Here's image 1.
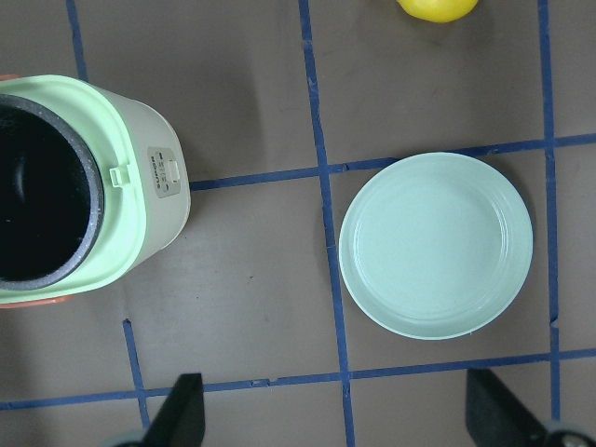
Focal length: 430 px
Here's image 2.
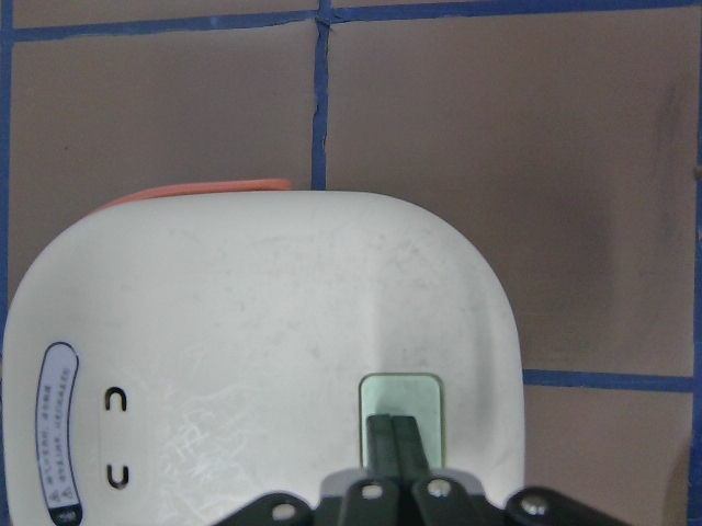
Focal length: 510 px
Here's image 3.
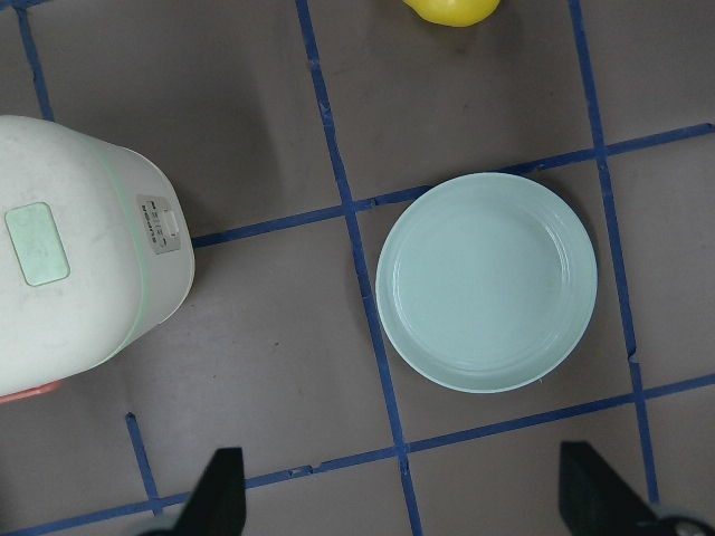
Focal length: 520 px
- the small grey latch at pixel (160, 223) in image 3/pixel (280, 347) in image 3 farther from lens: pixel (280, 347) in image 3
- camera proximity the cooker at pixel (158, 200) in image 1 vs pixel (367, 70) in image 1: the cooker at pixel (158, 200) in image 1
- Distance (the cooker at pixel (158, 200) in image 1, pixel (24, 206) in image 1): 0.137 m
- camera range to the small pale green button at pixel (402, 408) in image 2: 0.156 m
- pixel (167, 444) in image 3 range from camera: 0.507 m
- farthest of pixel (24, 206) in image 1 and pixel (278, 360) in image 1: pixel (278, 360) in image 1
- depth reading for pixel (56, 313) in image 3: 0.301 m
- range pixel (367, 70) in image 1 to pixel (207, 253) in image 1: 0.266 m
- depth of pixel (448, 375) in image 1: 0.502 m
